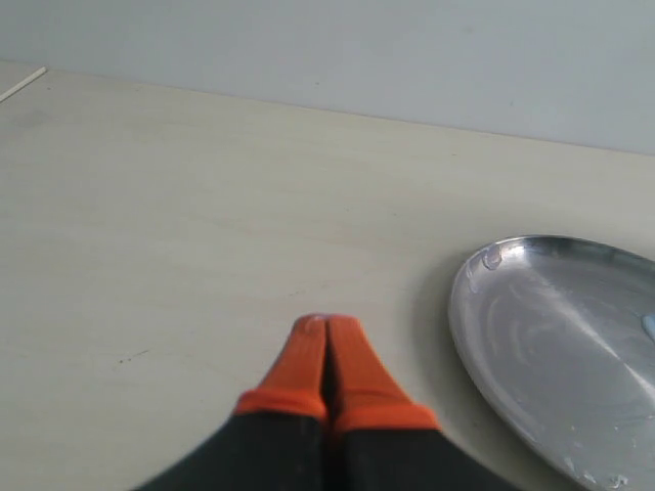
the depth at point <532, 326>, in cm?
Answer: Around 37.2 centimeters.
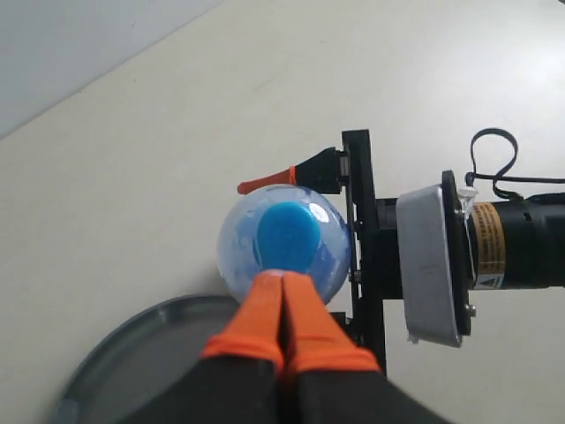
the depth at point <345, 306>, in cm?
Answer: Around 43.3 centimeters.
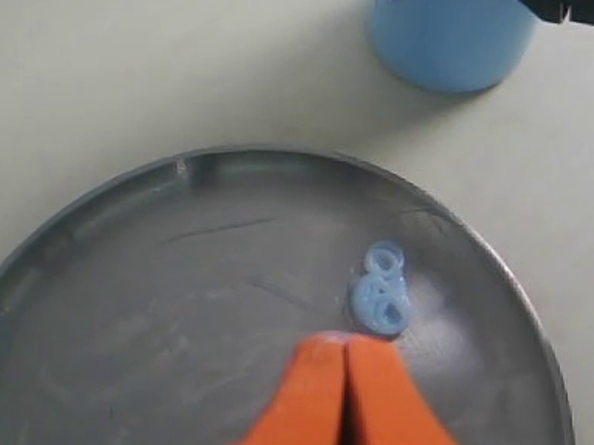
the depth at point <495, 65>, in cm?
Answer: Around 36.4 centimeters.
